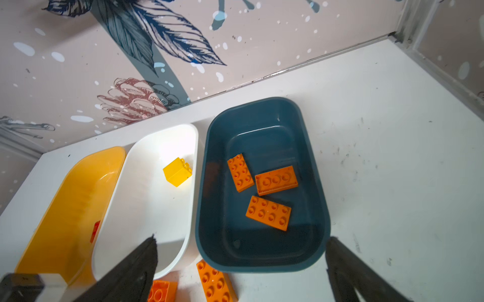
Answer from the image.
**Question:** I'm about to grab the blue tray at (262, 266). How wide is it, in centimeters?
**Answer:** 16.4

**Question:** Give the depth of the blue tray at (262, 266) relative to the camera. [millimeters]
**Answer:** 178

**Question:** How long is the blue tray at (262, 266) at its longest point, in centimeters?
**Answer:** 24.3

